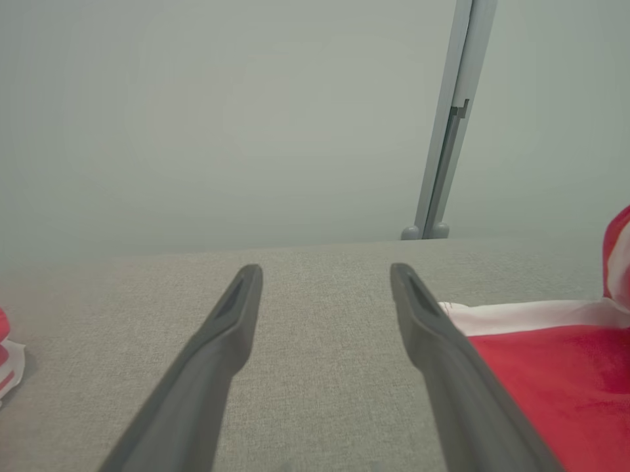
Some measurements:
Work out how far the garment located at [601, 387] is from the camera's viewpoint.
19.1 cm or so.
Work out how far point [569, 145] is from the camera's viewpoint.
66.6 cm or so.
Work out how far point [453, 366] is from the camera's viewpoint.
6.5 cm or so.
Work out how far point [144, 260] is from the camera's viewpoint.
37.1 cm or so.
Work out how far point [525, 120] is from the camera's viewpoint.
63.2 cm or so.
Work out how far point [355, 239] is from the camera's viewpoint.
70.9 cm or so.
I need to know: is point [559, 371] over 40 cm from the camera?
no
I want to know how far point [355, 239] is from point [453, 366].
It's about 64.7 cm.
